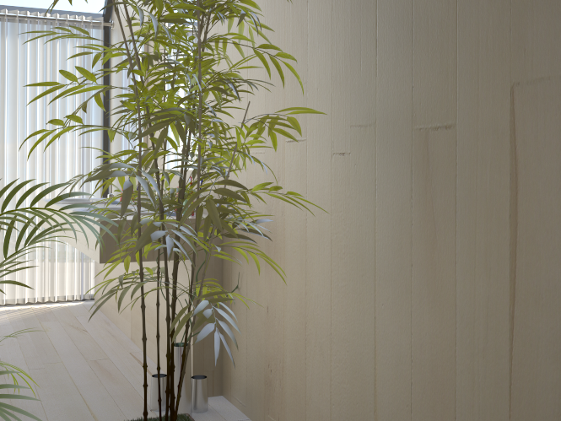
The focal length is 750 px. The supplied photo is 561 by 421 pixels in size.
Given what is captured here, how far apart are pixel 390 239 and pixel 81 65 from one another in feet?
13.0

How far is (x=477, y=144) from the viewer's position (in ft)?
5.51

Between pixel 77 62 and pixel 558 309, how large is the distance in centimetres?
461

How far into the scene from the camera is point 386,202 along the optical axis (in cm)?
204

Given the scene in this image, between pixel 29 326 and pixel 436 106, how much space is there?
361 centimetres

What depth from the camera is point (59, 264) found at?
544 cm

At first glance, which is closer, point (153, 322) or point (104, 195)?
point (153, 322)

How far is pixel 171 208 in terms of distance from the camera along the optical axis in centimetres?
204

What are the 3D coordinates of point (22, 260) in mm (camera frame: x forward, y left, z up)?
(5306, 1823, -348)

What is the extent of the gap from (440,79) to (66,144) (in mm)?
4061

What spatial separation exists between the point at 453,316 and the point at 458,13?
0.71 metres

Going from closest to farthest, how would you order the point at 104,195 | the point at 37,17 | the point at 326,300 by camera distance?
the point at 326,300, the point at 37,17, the point at 104,195

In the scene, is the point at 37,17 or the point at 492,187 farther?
the point at 37,17

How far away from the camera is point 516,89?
1.55 meters

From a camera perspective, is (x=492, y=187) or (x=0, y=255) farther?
(x=0, y=255)

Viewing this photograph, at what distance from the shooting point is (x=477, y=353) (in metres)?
1.70

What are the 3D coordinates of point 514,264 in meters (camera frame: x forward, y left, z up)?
(1.58, -0.49, -0.11)

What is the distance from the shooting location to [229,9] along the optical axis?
212cm

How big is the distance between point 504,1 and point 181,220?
0.88m

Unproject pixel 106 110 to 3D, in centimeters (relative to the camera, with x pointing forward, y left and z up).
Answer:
(559, 131, 76)

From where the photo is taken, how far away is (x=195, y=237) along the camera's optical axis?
72.4 inches

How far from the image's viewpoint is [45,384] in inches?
136

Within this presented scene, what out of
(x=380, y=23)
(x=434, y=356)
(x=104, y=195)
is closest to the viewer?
(x=434, y=356)
